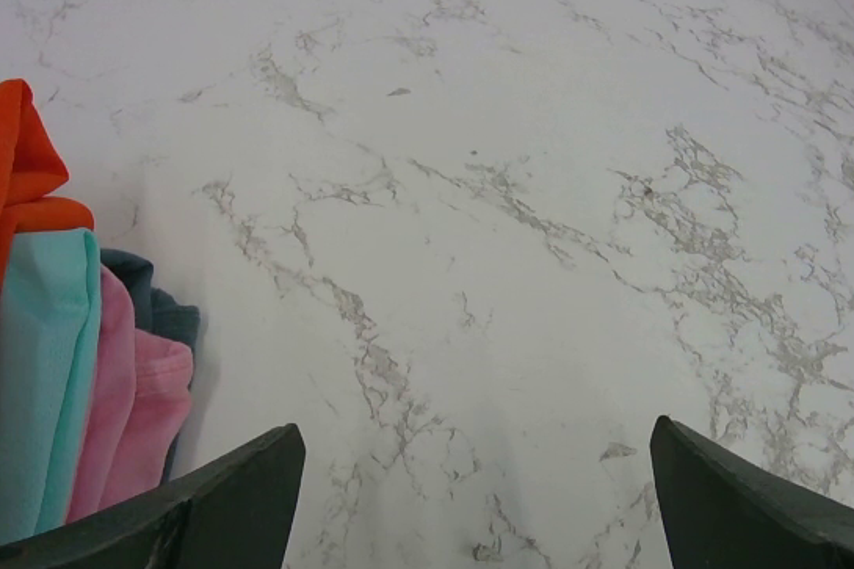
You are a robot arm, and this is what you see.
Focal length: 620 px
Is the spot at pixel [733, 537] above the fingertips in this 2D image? No.
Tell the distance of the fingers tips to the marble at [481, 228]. About 16.0 cm.
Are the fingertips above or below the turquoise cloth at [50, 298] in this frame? Below.
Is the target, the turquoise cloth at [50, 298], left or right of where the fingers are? Left.
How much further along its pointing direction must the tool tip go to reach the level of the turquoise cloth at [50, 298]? About 4.2 cm.
